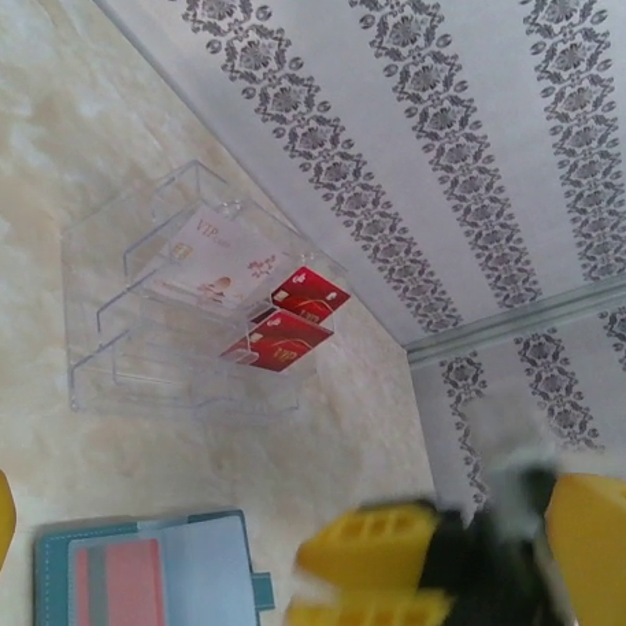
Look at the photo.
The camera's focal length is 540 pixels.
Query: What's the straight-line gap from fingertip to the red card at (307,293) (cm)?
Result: Something like 29.2 centimeters.
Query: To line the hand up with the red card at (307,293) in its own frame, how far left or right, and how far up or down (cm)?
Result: It's 1.9 centimeters right and 9.1 centimeters down in the gripper's frame.
